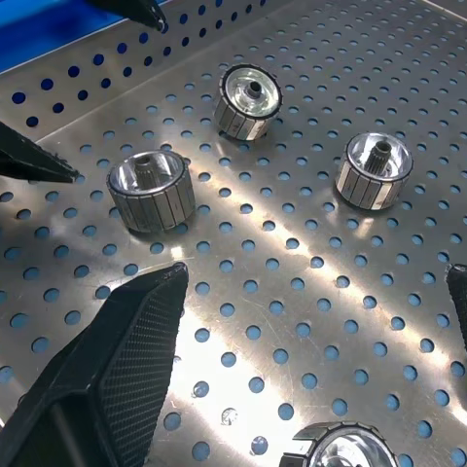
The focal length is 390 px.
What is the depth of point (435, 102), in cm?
27.8
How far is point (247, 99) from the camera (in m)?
0.216
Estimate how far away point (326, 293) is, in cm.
18.6
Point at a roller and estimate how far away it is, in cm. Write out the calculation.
Pixel: (345, 452)
Opposite edges: (292, 444), (386, 444)
Size in pixels = 386 - 292 = 94 px
Physical size: about 3.5 cm
Distance from the camera = focal length * physical size / size in pixels = 390 * 3.5 / 94 = 14.5 cm
